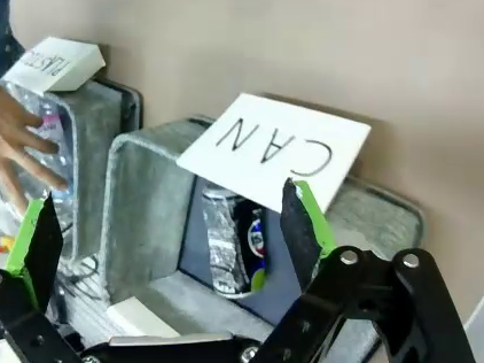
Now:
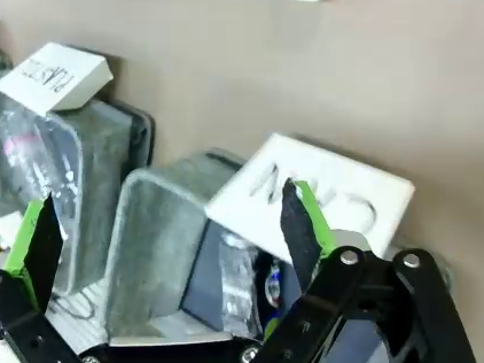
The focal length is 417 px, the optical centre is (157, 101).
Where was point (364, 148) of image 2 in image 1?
[325, 100]
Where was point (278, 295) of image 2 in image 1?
[261, 246]
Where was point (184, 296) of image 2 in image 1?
[180, 258]
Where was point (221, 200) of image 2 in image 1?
[192, 153]
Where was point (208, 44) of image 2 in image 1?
[182, 19]
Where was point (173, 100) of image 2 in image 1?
[157, 74]
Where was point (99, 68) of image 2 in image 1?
[92, 55]
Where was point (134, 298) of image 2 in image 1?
[133, 260]
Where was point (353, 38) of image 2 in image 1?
out of view
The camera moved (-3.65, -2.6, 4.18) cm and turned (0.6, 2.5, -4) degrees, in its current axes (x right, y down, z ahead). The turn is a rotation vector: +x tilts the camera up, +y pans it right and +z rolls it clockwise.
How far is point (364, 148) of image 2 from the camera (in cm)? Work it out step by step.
In image 1: (325, 100)
Lens distortion: too large to triangulate
Depth ≈ 31.1 cm
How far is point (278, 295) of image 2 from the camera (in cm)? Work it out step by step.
In image 1: (261, 246)
Lens distortion: too large to triangulate
Depth ≈ 35.2 cm
